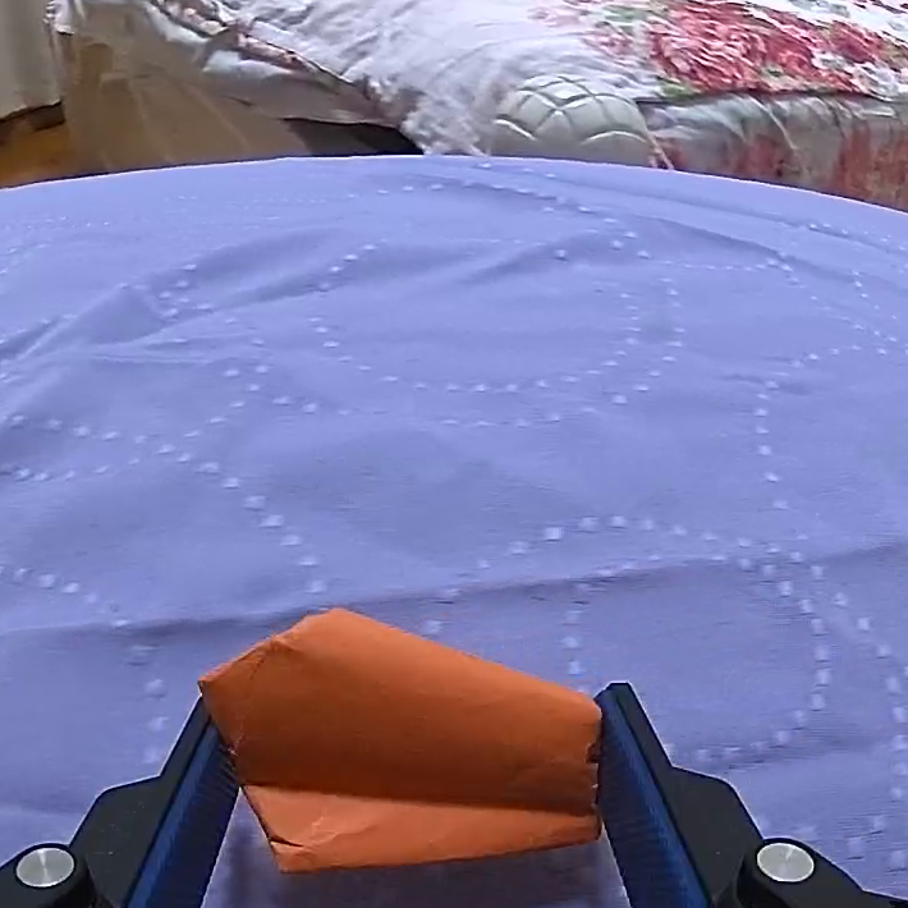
Question: The length of the folded orange paper is what, in mm? Roughly is fine.
Answer: Around 54 millimetres.

Question: Between the folded orange paper and the purple tablecloth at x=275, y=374, which is nearer the lens?
Answer: The folded orange paper.

